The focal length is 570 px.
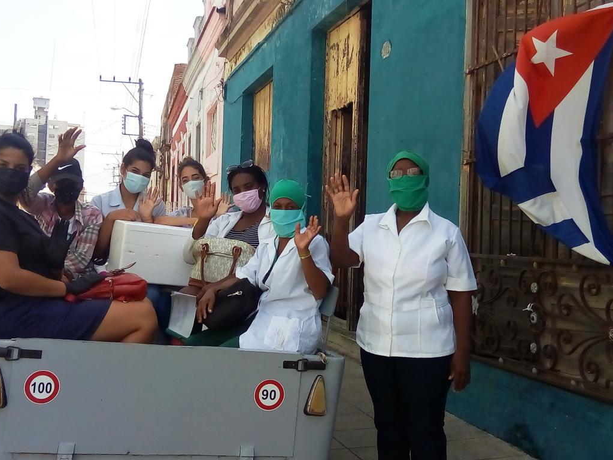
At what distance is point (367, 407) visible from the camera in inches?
173

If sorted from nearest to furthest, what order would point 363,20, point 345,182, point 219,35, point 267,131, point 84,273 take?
point 345,182 → point 84,273 → point 363,20 → point 267,131 → point 219,35

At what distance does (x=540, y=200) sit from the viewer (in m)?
3.07

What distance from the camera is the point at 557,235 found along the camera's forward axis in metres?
3.03

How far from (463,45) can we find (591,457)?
277 centimetres

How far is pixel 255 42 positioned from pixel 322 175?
3656 millimetres

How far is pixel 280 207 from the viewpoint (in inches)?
108

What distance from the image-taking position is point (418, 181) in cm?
250

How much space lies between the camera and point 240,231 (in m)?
3.27

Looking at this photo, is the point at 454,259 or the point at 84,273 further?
the point at 84,273

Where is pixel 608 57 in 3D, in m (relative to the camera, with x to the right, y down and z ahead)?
(1.55, -0.88, 2.91)

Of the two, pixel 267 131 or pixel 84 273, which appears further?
pixel 267 131

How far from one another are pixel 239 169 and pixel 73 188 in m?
0.93

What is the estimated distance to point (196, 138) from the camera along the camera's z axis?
16124 millimetres

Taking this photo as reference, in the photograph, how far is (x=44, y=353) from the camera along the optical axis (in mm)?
2069

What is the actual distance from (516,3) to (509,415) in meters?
2.65

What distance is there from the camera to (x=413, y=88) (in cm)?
468

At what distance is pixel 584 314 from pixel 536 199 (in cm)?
67

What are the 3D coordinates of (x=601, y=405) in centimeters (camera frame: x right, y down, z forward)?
(154, 92, 297)

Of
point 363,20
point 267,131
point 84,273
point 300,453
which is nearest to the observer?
point 300,453

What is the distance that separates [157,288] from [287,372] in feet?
4.04

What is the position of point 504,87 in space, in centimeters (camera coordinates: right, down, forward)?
(115, -82, 329)

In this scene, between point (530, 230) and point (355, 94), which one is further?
point (355, 94)
